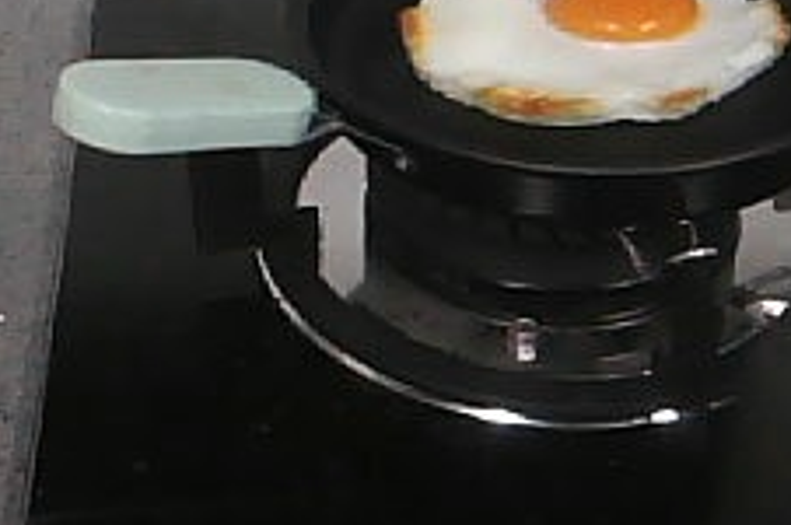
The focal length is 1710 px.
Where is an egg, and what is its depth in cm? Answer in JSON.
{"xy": [533, 33], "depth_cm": 47.6}
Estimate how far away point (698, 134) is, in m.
0.431
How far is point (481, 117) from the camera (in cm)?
44.1
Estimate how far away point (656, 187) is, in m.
0.403
